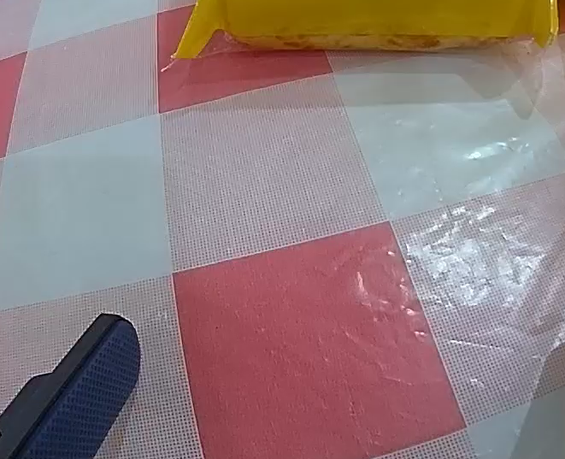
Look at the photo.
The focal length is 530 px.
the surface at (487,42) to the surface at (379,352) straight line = 0.113 m
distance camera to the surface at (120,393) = 0.109 m
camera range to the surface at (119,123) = 0.161 m
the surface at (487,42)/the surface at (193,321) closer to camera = the surface at (193,321)
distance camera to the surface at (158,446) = 0.111 m
